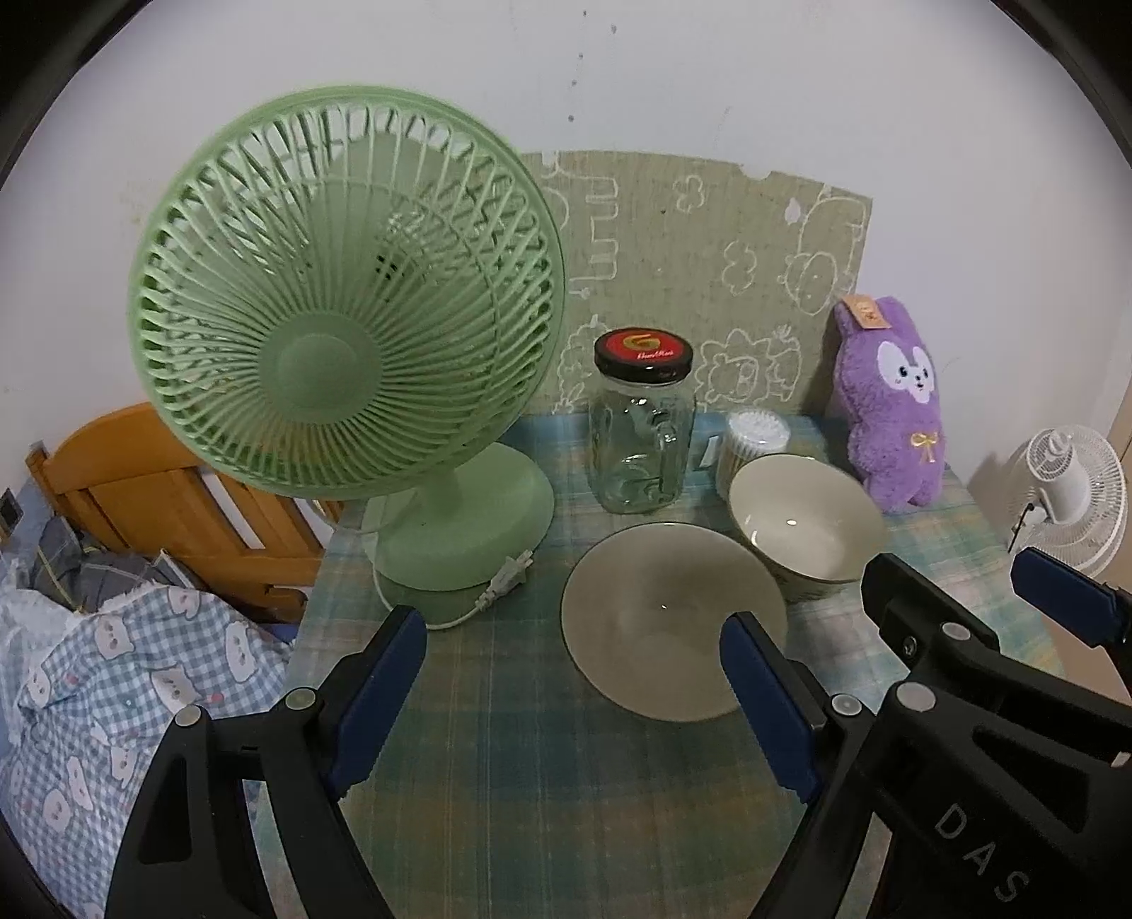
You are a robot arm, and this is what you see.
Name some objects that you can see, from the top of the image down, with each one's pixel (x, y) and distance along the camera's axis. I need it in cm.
green fan: [344, 293], 12.9 cm
purple plush toy: [885, 382], 32.5 cm
glass jar: [642, 408], 29.4 cm
cotton swab container: [749, 435], 33.0 cm
white bowl: [816, 528], 30.8 cm
beige plate: [644, 611], 26.7 cm

